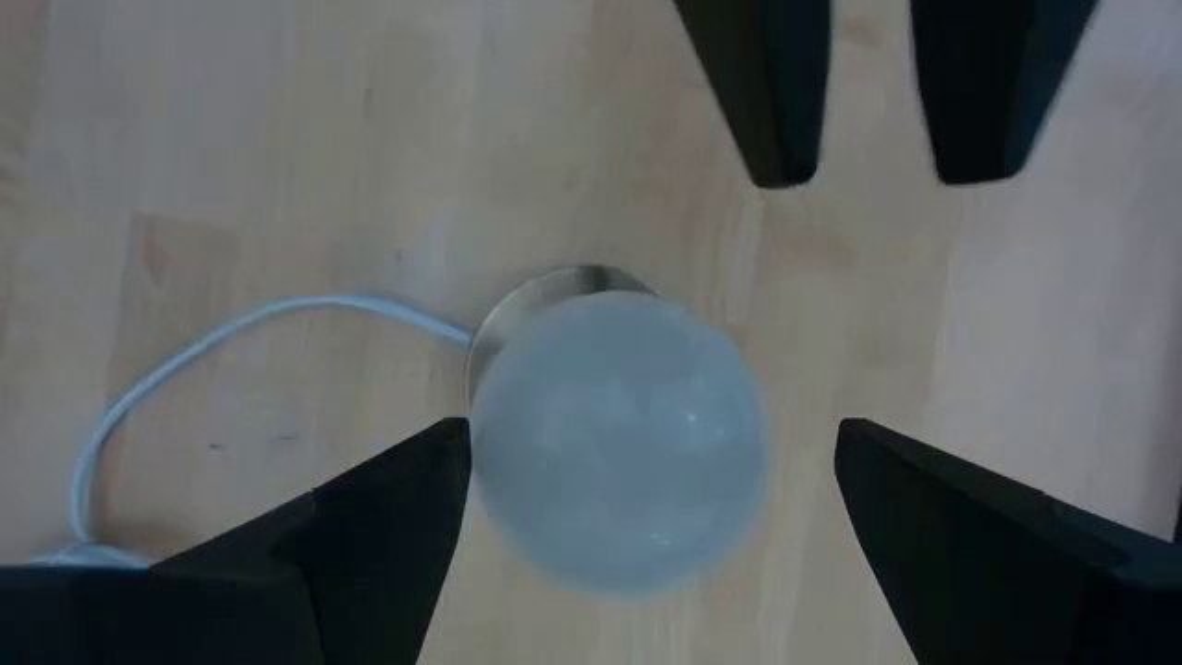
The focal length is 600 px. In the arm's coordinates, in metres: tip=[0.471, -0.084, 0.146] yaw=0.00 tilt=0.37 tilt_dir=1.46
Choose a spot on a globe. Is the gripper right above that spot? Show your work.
Globe: at (619, 444)
Going straight down, the gripper lands at: (653, 436)
Gap right in the image ≈ -0.007 m
Gap up in the image ≈ -0.002 m
Image right, in the arm's axes = (cos(yaw), sin(yaw)) = (cos(0.00), sin(0.00)) = (1.000, 0.000)
Image up, in the arm's axes = (-sin(yaw), cos(yaw)) = (0.000, 1.000)
Move = gap right × image right + gap up × image up = -0.007 × (1.000, 0.000) + (-0.002) × (0.000, 1.000) = (-0.007, -0.002) m
New position = tip + move = (0.471, -0.084) + (-0.007, -0.002) = (0.464, -0.086) m
Length of the move = √((-0.007)² + (-0.002)²) = 0.007 m
Lined up (within 0.02 m)? 0.007 < 0.02, so yes
